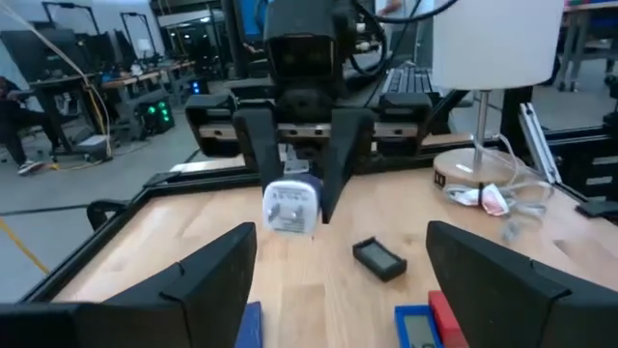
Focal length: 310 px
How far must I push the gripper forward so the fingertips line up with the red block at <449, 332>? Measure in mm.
112
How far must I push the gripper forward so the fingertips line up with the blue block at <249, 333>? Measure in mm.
129
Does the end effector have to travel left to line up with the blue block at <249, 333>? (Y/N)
Y
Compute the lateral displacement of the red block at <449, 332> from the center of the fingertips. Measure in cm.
right: 11.0
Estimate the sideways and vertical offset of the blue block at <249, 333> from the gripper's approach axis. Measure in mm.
left: 69, down: 182
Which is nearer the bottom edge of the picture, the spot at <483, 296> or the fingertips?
the spot at <483, 296>
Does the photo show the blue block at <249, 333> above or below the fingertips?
below
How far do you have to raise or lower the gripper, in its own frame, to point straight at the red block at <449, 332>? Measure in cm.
down: 16.3
